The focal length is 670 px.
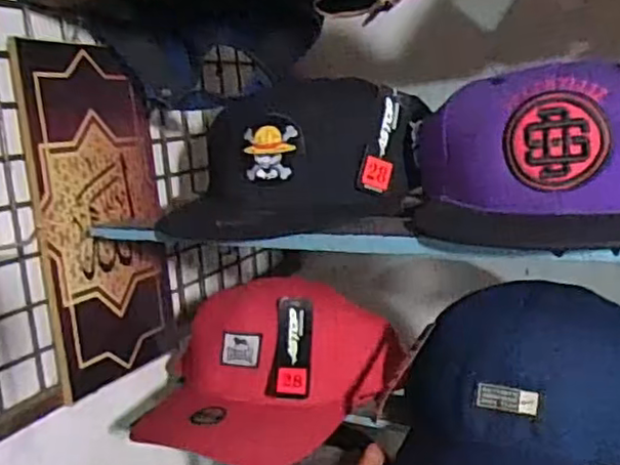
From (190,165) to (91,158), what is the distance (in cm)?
16.7

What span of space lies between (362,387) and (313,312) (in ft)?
0.241

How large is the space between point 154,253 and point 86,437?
18.1 cm

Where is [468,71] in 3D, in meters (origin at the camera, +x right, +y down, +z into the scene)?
(0.188, -0.192, 0.801)

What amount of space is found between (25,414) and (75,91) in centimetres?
27.1

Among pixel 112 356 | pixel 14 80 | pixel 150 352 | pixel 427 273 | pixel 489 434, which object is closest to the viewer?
pixel 489 434

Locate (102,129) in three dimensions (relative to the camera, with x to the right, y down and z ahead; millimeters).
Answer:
(-186, -92, 605)

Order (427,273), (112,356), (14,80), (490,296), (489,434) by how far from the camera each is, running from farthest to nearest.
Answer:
(427,273) → (112,356) → (14,80) → (490,296) → (489,434)

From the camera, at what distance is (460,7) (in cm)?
77.2

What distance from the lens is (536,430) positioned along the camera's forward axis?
16.10 inches

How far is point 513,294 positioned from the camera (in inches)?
17.91

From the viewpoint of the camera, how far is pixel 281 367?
1.751 feet

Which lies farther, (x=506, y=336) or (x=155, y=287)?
(x=155, y=287)

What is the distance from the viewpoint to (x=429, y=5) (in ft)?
2.590

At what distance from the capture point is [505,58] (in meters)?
0.773

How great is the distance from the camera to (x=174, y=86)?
61.8 cm

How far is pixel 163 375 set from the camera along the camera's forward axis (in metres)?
0.704

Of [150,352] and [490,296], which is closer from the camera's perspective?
[490,296]

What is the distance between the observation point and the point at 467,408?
43.5 cm

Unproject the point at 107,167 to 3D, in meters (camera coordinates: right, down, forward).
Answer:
(-0.183, -0.059, 0.607)

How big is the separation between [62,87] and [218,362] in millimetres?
262

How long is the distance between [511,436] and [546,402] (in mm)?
30

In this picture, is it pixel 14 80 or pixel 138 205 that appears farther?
pixel 138 205
